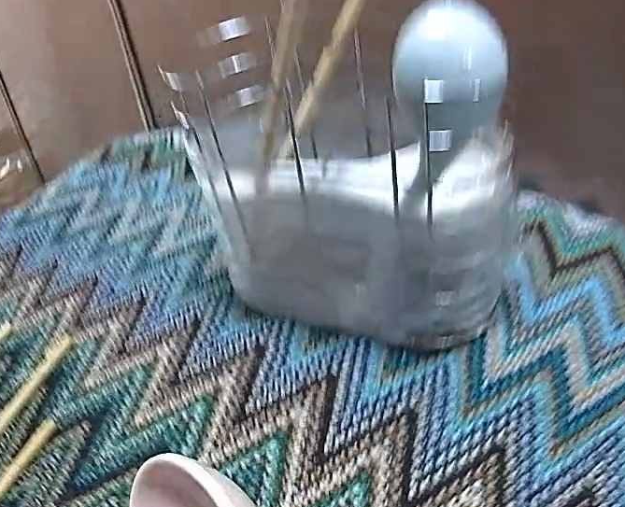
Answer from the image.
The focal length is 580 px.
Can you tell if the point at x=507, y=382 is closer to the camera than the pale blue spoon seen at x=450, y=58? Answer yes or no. No.
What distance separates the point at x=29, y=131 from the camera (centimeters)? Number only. 66.1
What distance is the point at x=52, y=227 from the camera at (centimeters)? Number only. 38.6
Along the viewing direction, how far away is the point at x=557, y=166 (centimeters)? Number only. 34.4
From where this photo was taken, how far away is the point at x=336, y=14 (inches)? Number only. 14.5
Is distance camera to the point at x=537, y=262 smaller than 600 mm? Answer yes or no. Yes.
